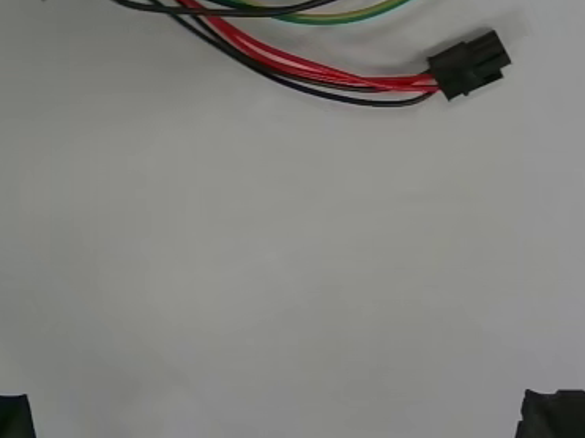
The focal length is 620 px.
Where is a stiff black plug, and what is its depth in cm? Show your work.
Pixel: (470, 62)
Endpoints: (436, 81), (504, 47)
Apparent span = sqrt((504 - 436)^2 + (81 - 47)^2) = 76 px
Physical span: about 2.6 cm
Depth = focal length * physical span / apparent span = 620 * 2.6 / 76 = 21.2 cm
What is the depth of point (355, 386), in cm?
31.0
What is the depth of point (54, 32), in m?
0.243
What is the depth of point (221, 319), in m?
0.303
